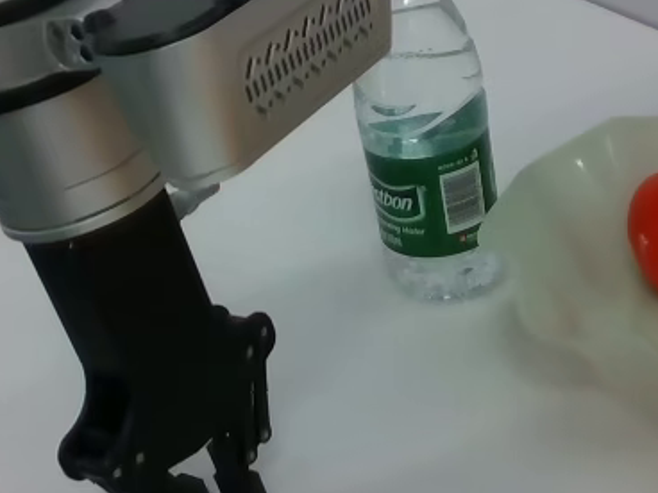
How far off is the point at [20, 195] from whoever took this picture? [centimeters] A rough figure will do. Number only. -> 32
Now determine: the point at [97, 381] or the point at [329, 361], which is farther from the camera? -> point at [329, 361]
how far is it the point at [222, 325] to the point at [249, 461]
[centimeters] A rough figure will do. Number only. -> 7
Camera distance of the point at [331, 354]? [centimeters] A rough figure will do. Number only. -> 51
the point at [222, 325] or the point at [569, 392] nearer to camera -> point at [222, 325]
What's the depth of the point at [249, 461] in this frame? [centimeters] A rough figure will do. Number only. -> 41
